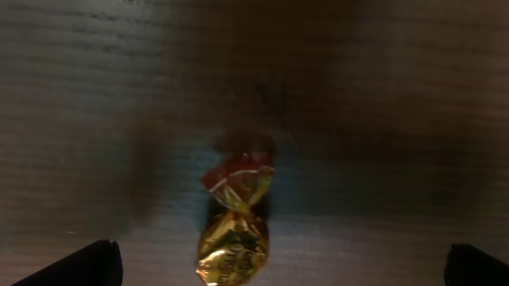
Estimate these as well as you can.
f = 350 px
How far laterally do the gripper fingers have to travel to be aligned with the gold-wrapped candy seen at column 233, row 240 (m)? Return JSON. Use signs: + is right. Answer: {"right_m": -0.015}
